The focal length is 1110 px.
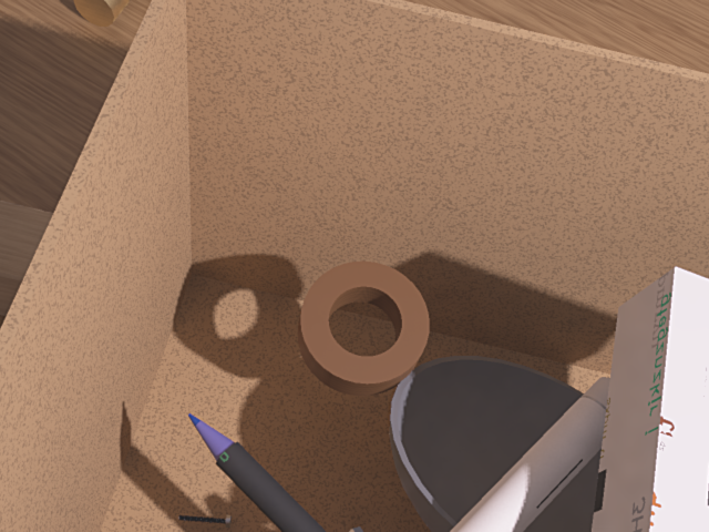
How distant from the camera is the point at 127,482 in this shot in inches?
20.70

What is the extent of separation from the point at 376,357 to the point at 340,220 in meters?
0.081

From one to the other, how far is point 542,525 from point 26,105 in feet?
1.232

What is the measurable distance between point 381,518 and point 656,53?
1.237ft

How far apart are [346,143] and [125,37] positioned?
0.855 feet

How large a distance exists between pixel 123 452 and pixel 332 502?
0.101 m

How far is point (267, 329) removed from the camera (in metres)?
0.579

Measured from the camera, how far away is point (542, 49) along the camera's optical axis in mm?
411

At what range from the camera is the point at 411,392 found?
0.495m

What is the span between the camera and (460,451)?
0.513 m

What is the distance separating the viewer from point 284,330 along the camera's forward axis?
0.580 m

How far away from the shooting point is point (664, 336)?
39.2 cm

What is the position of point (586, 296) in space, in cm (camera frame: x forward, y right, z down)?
(53.4, 11.2, 1.5)

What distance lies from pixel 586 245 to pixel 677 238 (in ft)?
0.133

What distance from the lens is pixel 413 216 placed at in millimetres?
511

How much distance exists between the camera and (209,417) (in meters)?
0.548

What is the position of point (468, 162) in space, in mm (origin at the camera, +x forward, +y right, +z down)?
(472, 48, -44)

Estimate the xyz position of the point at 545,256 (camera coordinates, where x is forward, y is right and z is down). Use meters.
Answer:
(0.515, 0.089, -0.004)
